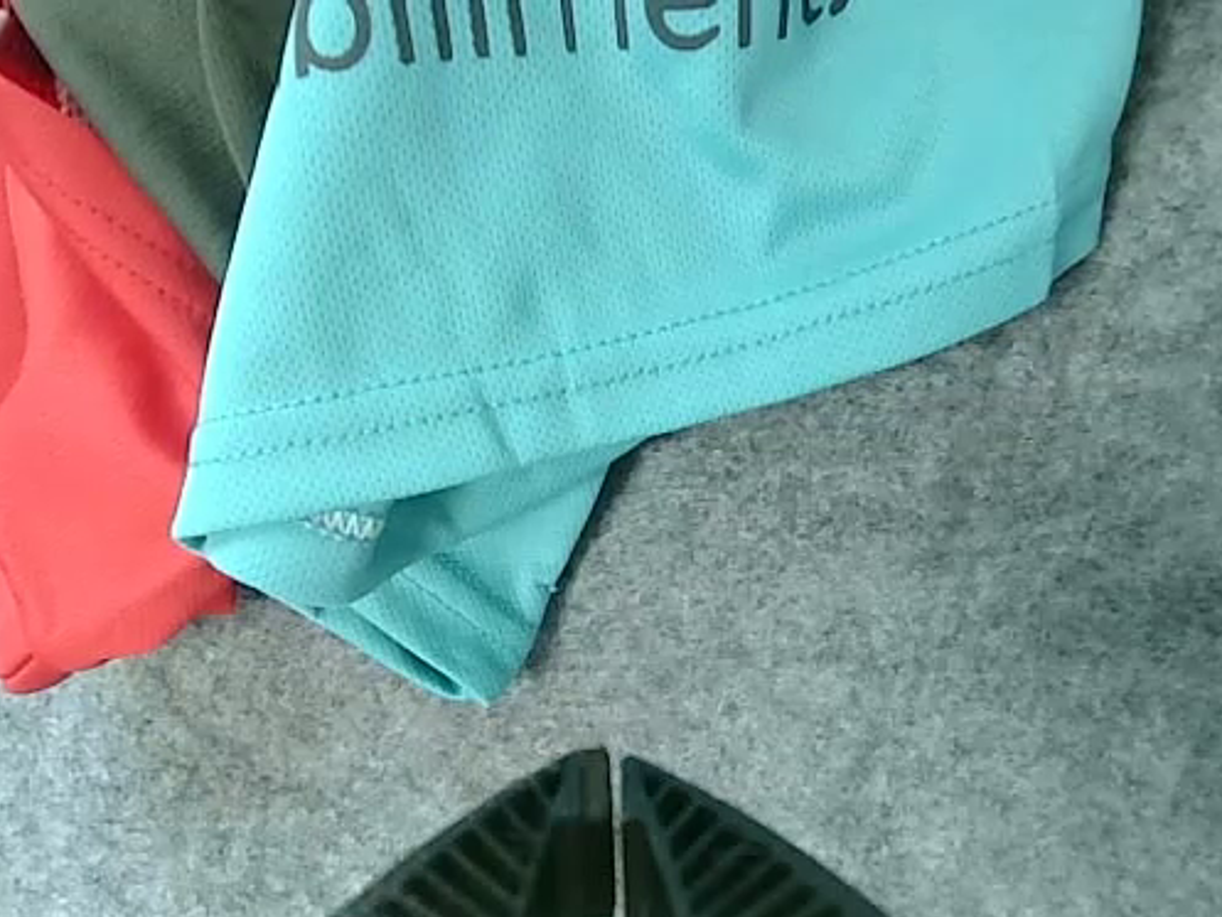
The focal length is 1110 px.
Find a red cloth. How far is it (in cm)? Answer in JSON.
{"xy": [74, 306], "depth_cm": 19.4}
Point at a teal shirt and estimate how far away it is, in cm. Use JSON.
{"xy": [549, 234], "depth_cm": 16.7}
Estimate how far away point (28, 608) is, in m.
0.21
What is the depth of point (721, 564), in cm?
21.9
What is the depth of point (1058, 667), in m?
0.20
